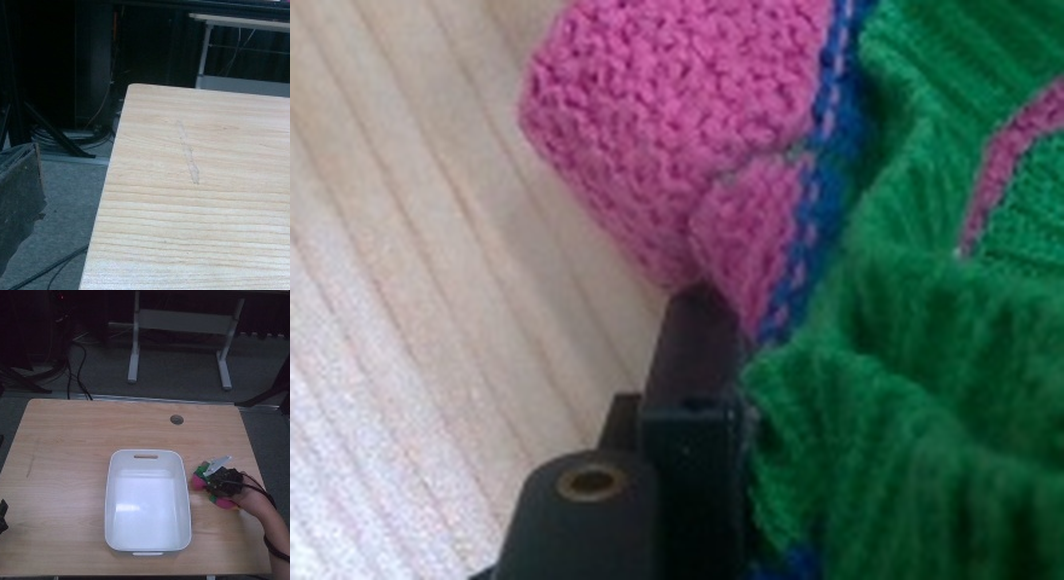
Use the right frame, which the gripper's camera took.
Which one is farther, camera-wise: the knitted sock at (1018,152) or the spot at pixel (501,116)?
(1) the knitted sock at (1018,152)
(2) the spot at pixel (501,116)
(2) the spot at pixel (501,116)
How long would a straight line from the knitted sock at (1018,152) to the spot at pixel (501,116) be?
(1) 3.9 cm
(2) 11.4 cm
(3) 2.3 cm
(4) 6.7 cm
(4) 6.7 cm
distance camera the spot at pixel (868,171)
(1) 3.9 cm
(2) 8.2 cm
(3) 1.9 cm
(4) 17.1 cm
(2) 8.2 cm
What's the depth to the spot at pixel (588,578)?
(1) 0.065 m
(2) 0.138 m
(1) 0.065 m
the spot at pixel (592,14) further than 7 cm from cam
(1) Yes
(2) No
(1) Yes
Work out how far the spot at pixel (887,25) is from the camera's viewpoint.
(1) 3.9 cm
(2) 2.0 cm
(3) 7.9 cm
(3) 7.9 cm
